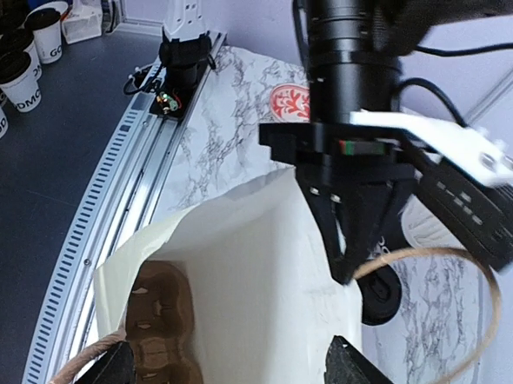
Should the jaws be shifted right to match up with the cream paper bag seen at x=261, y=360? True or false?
true
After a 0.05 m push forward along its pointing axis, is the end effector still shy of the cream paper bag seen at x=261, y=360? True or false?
true
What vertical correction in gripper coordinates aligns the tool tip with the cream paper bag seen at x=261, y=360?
down by 0.146 m
